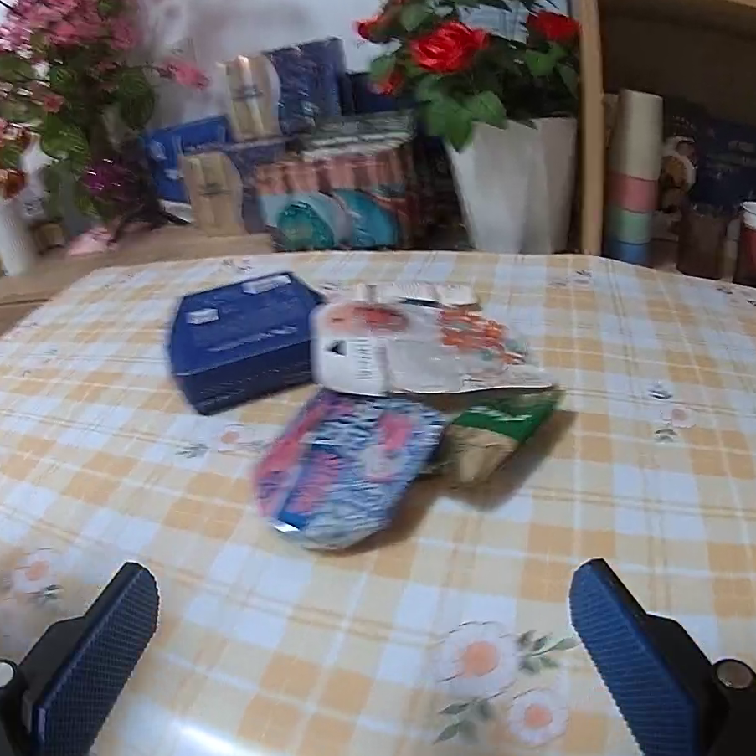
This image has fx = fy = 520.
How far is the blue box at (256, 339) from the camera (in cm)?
40.8
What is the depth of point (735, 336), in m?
0.393
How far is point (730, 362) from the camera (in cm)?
36.2
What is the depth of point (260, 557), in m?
0.273
